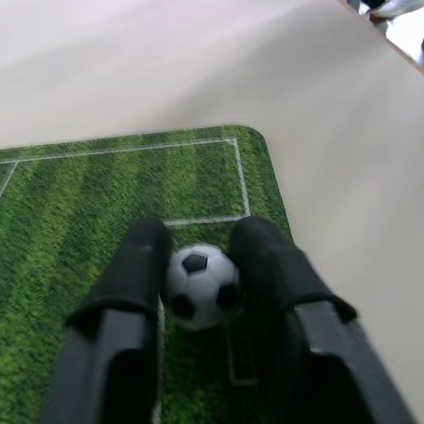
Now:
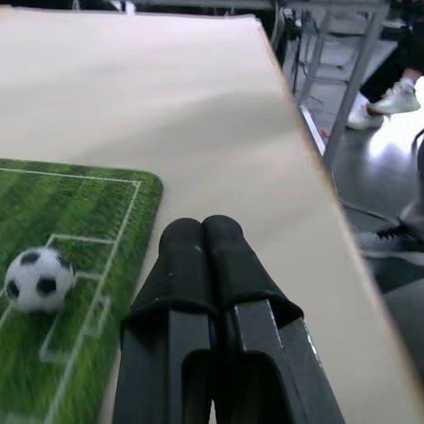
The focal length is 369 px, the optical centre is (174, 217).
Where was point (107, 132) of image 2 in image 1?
[163, 89]
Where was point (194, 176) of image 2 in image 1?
[292, 119]
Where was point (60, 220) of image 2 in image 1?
[166, 203]
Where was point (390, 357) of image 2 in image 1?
out of view
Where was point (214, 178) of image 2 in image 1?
[316, 117]
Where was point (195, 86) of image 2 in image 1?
[235, 17]
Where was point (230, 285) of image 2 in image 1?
on the gripper
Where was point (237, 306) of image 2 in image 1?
on the gripper
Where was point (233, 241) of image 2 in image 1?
on the gripper
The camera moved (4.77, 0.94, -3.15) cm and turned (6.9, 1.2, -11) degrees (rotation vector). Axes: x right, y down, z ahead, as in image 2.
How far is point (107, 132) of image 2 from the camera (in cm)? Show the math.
Same point in image 1: (163, 89)
Lens distortion: small
Corrected for the turn = (163, 89) rotated by (-6.9, -1.2, 11) degrees = (175, 136)
Disparity in x = 175 - 107 = 68 px
Pixels from centre = 175 - 174 = 1 px
Depth = (focal length · move right - pixels from centre · move ahead) / disparity = (369 · 4.77 - 1 · (-3.15)) / 68 = (1760.13 - (-3.15)) / 68 = 1763.28 / 68 = 25.9 cm
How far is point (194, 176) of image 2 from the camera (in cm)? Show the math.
Same point in image 1: (292, 119)
Lens distortion: small
Corrected for the turn = (292, 119) rotated by (-6.9, -1.2, 11) degrees = (293, 188)
Disparity in x = 293 - 194 = 99 px
Pixels from centre = 293 - 174 = 119 px
Depth = (focal length · move right - pixels from centre · move ahead) / disparity = (369 · 4.77 - 119 · (-3.15)) / 99 = (1760.13 - (-374.85)) / 99 = 2134.98 / 99 = 21.6 cm
